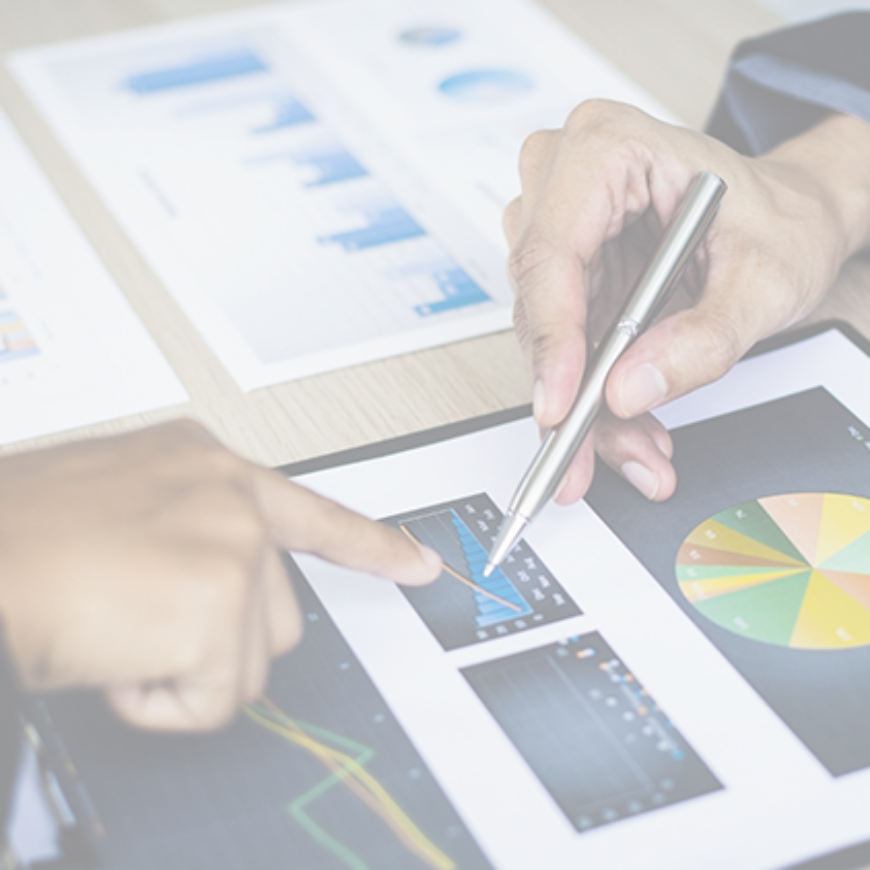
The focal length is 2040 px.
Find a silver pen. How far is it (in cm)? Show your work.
Position in the image: (607, 359)
Edge pixels: (483, 574), (718, 178)
Apparent size = √((718 − 483)² + (574 − 178)²) = 460 px
Physical size ≈ 13.9 cm
Distance from the camera = focal length × physical size ÷ apparent size = 2040 × 13.9 ÷ 460 = 61.6 cm
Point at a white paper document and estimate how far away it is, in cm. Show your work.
Position in the image: (324, 157)
Edge pixels: (95, 182), (658, 114)
Apparent size = √((658 − 95)² + (182 − 114)²) = 567 px
Physical size ≈ 23.2 cm
Distance from the camera = focal length × physical size ÷ apparent size = 2040 × 23.2 ÷ 567 = 83.5 cm
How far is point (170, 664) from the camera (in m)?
0.510
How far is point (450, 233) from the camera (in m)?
0.776
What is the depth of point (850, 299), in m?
0.731
